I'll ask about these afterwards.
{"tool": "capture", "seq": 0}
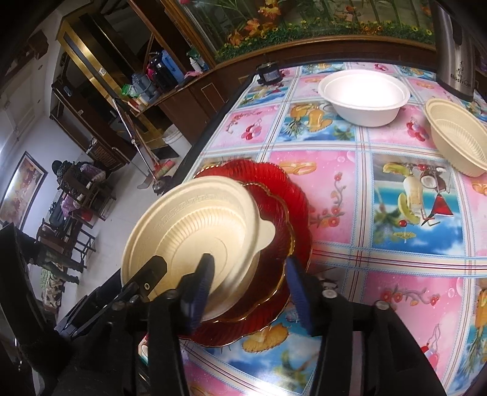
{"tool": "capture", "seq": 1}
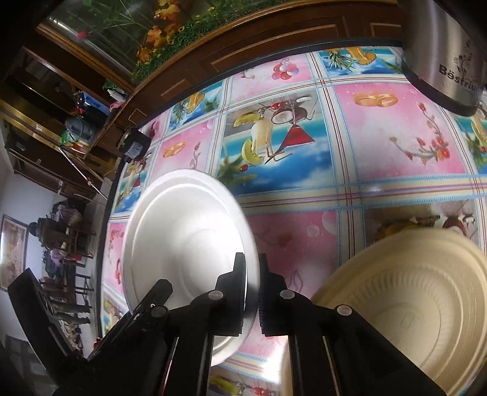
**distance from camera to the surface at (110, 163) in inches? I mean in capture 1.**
62.4in

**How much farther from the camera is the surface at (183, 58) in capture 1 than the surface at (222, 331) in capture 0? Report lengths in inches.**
22.8in

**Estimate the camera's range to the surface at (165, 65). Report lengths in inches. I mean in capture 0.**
43.3in

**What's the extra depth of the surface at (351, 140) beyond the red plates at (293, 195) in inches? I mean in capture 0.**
2.1in

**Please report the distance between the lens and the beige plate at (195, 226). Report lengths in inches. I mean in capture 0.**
8.2in

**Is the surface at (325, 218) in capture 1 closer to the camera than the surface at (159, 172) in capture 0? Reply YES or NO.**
YES

